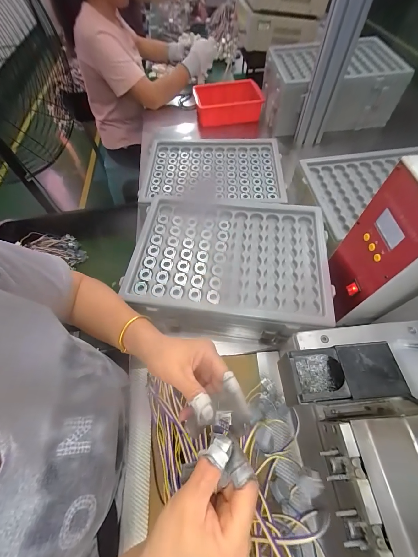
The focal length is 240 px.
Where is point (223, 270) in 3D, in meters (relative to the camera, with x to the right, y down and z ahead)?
(0.030, -0.016, 0.479)

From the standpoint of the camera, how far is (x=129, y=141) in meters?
1.132

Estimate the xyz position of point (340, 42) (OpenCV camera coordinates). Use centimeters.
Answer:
(35.4, -63.5, 63.3)

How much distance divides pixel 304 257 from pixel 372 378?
294 mm

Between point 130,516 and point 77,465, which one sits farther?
point 130,516

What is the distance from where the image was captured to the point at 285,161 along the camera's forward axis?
2.919ft

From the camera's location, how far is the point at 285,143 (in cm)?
89.7

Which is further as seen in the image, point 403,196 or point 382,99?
point 382,99

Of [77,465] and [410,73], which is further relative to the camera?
[410,73]

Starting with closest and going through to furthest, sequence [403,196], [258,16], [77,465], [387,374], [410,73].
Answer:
[77,465] < [387,374] < [403,196] < [410,73] < [258,16]

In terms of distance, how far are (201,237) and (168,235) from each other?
0.074 m

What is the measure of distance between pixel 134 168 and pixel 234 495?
57.90 inches

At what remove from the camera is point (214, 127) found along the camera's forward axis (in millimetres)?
967

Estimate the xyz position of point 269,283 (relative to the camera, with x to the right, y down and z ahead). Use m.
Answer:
(0.120, 0.009, 0.466)

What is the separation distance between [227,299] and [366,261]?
23.7cm

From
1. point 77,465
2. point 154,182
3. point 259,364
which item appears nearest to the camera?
point 77,465

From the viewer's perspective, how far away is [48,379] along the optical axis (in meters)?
0.214

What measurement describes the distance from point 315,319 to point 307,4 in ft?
4.688

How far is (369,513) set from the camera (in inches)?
7.74

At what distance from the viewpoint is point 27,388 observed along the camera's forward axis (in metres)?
0.199

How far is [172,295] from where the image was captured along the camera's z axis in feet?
1.488

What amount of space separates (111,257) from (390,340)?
0.969m

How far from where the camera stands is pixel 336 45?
63.6 cm
